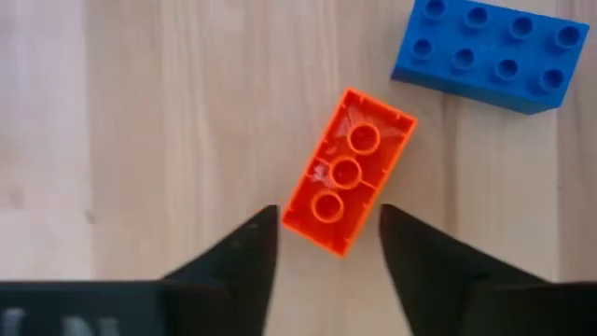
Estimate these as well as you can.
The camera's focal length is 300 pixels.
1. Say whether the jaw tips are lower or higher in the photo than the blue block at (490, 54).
lower
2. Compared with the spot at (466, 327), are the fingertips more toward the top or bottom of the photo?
top
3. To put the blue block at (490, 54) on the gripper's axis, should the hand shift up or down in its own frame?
up
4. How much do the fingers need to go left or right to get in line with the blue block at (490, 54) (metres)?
0.06 right
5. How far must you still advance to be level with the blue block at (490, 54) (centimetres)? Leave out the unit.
3
